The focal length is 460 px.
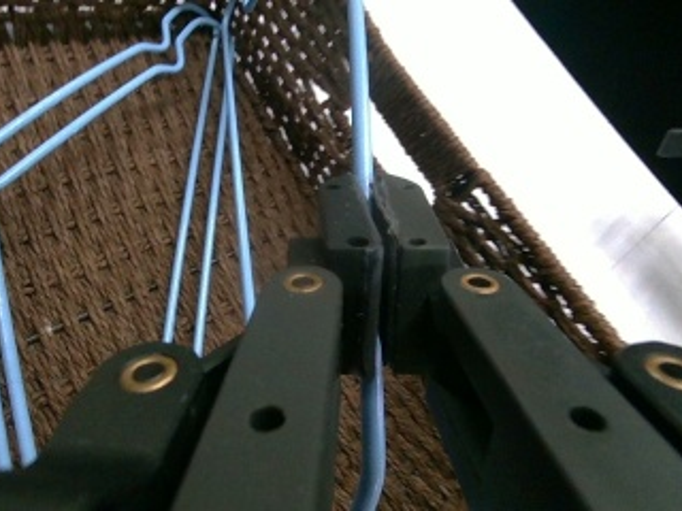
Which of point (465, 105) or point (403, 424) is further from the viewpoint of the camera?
point (465, 105)

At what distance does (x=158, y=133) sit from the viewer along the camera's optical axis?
280 millimetres

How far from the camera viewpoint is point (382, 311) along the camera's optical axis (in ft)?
0.310

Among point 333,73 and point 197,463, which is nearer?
point 197,463

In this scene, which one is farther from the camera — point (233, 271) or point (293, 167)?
point (293, 167)

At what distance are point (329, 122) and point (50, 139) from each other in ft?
0.496

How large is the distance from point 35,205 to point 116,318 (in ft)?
0.230

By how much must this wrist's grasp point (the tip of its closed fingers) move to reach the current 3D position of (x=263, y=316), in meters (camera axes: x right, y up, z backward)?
(-0.015, -0.014, 0.036)

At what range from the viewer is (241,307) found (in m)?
0.254

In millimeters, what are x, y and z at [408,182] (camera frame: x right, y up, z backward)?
(17, 19, -120)

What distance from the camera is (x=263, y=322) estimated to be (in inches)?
2.75

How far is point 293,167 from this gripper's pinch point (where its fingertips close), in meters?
0.220

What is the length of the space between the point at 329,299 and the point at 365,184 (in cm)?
5.2

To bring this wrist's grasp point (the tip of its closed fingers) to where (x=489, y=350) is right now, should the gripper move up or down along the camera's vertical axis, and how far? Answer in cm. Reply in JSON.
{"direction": "down", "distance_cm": 1.8}

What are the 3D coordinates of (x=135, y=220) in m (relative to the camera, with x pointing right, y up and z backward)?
(-0.111, 0.019, -0.247)

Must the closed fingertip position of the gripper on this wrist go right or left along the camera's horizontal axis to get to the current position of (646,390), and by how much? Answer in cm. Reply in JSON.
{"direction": "right", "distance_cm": 3.6}

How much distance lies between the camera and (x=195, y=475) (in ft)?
0.152

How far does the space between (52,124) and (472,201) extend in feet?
0.753

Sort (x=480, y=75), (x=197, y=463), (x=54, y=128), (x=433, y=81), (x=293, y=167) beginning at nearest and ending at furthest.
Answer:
(x=197, y=463) → (x=54, y=128) → (x=293, y=167) → (x=433, y=81) → (x=480, y=75)

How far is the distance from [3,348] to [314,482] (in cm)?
20.0

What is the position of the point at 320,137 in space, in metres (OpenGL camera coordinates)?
(-0.013, 0.073, -0.287)

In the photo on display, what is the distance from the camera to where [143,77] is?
0.252m

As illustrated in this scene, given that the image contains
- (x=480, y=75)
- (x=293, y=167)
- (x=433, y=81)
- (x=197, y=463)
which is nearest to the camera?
(x=197, y=463)

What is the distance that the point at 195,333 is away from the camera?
0.771 ft

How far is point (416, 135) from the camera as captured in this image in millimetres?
246

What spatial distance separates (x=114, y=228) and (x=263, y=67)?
0.151 meters

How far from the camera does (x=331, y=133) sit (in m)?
0.283
